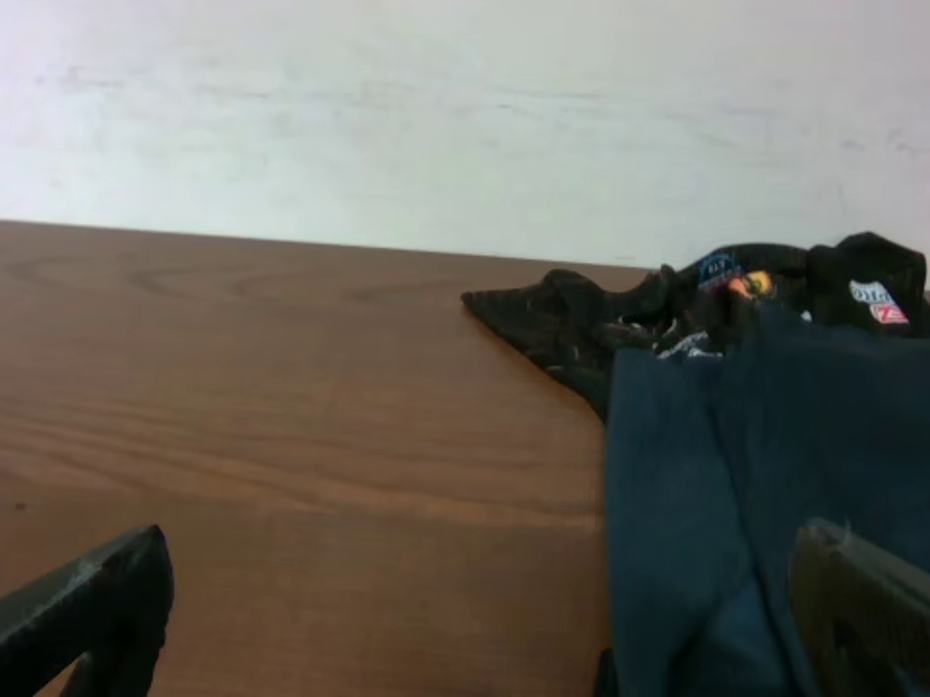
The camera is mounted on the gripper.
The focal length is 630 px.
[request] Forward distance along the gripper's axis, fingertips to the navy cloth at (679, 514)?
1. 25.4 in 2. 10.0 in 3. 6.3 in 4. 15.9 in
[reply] 3
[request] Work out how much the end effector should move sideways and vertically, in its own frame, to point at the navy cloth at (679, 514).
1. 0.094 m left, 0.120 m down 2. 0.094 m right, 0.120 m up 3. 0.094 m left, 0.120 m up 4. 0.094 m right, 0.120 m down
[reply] 4
